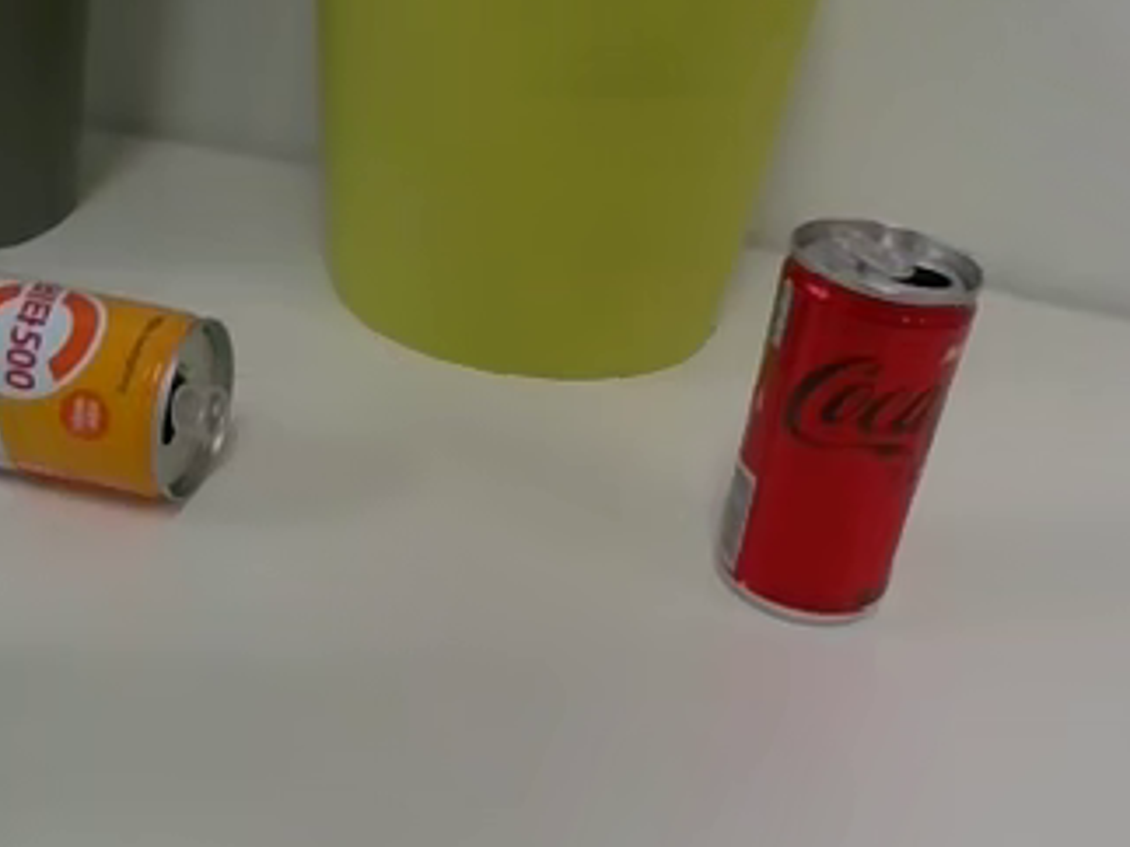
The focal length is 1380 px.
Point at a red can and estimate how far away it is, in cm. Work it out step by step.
Location: (844, 421)
Edge pixels: (775, 607), (900, 228)
Apparent span = √((900 − 775)² + (607 − 228)²) = 399 px
Real span ≈ 11.1 cm
Distance = focal length × real span / apparent span = 1380 × 11.1 / 399 = 38.4 cm
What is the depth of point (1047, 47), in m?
0.599
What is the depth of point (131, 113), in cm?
62.6
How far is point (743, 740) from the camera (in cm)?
34.6
